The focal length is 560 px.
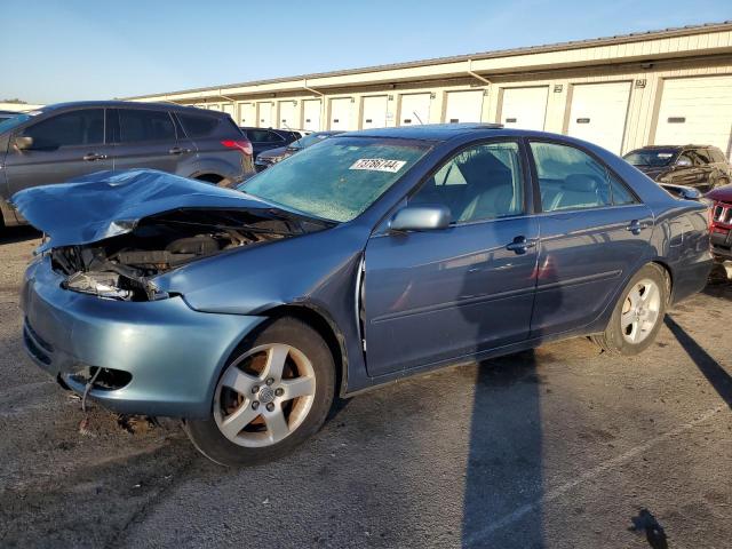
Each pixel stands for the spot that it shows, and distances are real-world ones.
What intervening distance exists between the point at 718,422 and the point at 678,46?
1401cm

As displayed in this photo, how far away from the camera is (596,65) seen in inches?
653

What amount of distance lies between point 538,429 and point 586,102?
16.4 meters

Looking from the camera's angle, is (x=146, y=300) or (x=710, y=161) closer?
(x=146, y=300)

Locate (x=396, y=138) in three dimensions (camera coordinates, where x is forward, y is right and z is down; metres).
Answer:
(3.54, 0.19, -0.86)

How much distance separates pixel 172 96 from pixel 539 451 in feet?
158

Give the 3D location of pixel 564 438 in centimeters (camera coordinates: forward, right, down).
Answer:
(305, 109, 90)

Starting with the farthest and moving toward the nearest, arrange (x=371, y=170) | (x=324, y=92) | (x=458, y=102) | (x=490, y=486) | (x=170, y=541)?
(x=324, y=92), (x=458, y=102), (x=371, y=170), (x=490, y=486), (x=170, y=541)

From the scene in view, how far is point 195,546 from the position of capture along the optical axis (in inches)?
83.8

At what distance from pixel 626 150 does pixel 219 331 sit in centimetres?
1662

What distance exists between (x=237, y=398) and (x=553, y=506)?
1506mm

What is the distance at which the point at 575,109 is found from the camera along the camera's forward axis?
1745cm

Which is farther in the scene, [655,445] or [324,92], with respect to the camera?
[324,92]

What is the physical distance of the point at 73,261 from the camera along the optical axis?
2828 millimetres

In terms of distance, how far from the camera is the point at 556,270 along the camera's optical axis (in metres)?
3.52

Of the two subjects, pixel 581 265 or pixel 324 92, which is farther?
pixel 324 92

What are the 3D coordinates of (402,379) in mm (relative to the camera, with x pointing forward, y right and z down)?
(3057, 197, 573)

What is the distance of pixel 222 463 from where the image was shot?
2590 millimetres

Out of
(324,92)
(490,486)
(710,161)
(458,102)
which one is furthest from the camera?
(324,92)

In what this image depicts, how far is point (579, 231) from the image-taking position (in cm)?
363

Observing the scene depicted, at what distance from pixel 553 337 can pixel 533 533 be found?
169 centimetres

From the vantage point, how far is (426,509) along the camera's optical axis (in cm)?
240

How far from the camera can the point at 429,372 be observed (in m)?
3.15
